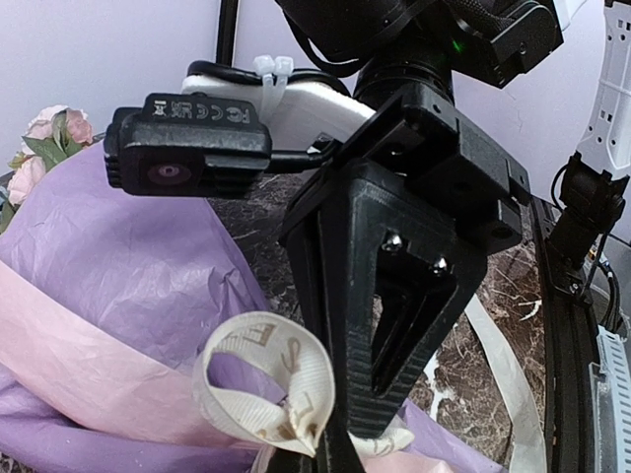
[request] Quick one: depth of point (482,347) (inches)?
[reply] The z-distance from the camera to point (482,347) is 9.9 in.
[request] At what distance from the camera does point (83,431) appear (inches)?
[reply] Measured from the camera, point (83,431) is 4.6 in away.
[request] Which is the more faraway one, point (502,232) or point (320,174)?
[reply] Comparing how far point (502,232) and point (320,174) are from the camera, the farther is point (320,174).
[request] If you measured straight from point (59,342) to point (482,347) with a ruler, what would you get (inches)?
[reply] Point (482,347) lies at a distance from point (59,342) of about 11.7 in.
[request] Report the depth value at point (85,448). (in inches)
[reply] The distance from the camera to point (85,448) comes out to 4.3 in.
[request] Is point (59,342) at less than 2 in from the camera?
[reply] No
